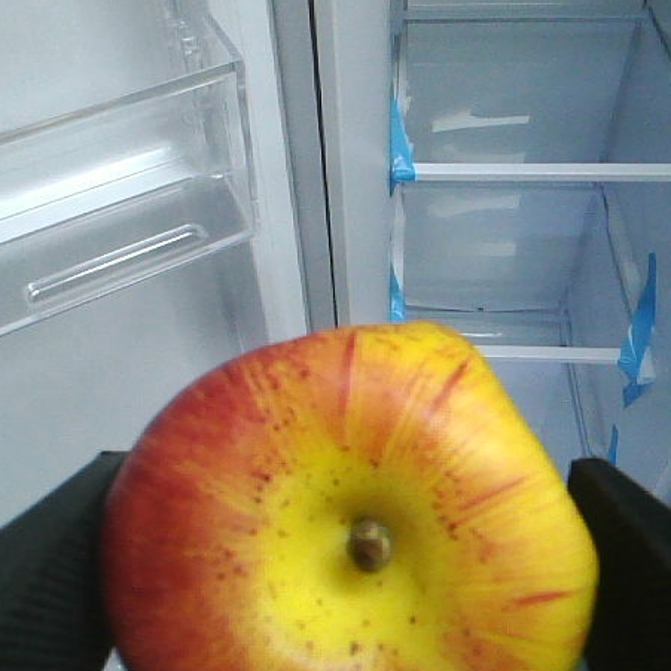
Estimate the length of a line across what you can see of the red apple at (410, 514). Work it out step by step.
Actual span ≈ 6.1 cm
Opposite edges: (106, 514), (576, 514)
Span in the image = 576 − 106 = 470 px
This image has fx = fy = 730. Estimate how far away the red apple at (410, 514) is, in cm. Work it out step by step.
Distance = focal length × actual span ÷ span in the image = 730 × 6.1 ÷ 470 = 9.5 cm
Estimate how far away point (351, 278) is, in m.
0.56
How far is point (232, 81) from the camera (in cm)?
28.6
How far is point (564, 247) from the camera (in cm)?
112.0
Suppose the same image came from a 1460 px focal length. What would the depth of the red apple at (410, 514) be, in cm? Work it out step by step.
Distance = focal length × actual span ÷ span in the image = 1460 × 6.1 ÷ 470 = 18.9 cm
